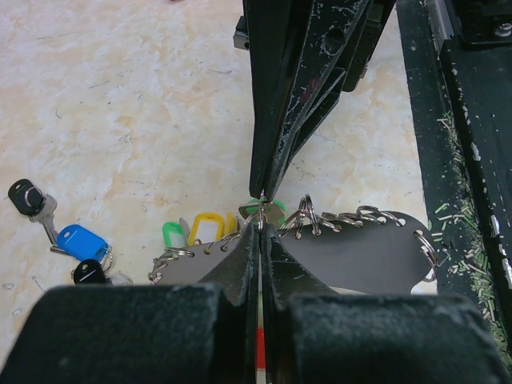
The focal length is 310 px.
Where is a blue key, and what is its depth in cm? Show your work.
Pixel: (77, 240)
Opposite edges: (74, 256), (89, 231)
Size in pixels = sqrt((89 - 74)^2 + (256 - 231)^2) = 29 px
Real size ≈ 2.2 cm
Depth = focal length * real size / size in pixels = 310 * 2.2 / 29 = 23.5 cm
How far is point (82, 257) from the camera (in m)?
0.238
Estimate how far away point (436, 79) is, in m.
0.315
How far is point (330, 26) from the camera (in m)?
0.118
